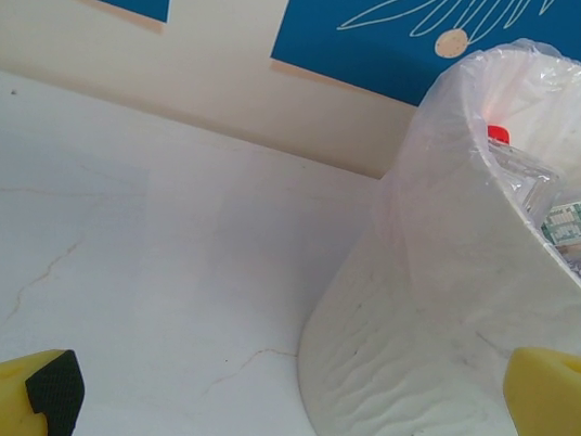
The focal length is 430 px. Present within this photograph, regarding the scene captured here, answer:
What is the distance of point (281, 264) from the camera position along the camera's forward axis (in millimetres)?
483

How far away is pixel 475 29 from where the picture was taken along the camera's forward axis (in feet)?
1.524

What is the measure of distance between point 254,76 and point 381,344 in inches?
14.61

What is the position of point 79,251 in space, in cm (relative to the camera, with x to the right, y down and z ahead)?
(-20.7, 3.2, 41.4)

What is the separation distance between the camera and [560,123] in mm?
331

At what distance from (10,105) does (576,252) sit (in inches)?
23.70

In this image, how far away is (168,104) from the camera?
55.9cm

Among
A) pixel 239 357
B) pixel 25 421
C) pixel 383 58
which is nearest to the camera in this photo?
pixel 25 421

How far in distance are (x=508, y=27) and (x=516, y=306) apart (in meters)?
0.402

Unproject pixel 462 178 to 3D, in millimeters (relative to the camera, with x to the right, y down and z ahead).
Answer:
(76, -18, 189)

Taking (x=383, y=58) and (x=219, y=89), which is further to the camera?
(x=219, y=89)

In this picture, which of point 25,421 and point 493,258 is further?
point 493,258

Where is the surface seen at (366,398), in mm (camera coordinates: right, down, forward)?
(54, 128, 303)

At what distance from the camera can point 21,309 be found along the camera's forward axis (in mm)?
365

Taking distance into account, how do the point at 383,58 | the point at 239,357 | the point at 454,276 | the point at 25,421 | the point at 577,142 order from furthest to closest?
1. the point at 383,58
2. the point at 239,357
3. the point at 577,142
4. the point at 454,276
5. the point at 25,421

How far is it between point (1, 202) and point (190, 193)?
0.624 feet

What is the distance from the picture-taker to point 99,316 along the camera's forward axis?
0.383 metres

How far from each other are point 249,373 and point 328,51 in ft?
1.185

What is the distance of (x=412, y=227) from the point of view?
0.721 ft

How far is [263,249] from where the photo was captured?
0.487 m

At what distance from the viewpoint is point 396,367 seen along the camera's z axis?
26.4 cm

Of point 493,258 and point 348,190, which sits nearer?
point 493,258

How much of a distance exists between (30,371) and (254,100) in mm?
502
